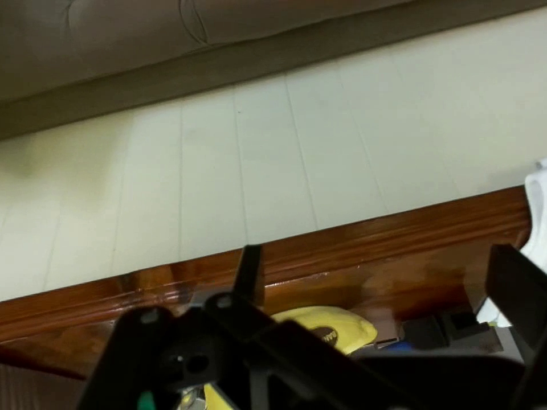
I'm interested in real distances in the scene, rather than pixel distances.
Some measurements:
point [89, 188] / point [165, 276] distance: 27 cm
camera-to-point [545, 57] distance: 55 cm
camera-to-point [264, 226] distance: 49 cm
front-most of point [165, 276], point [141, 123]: point [165, 276]
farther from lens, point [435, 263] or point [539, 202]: point [435, 263]
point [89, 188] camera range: 60 cm
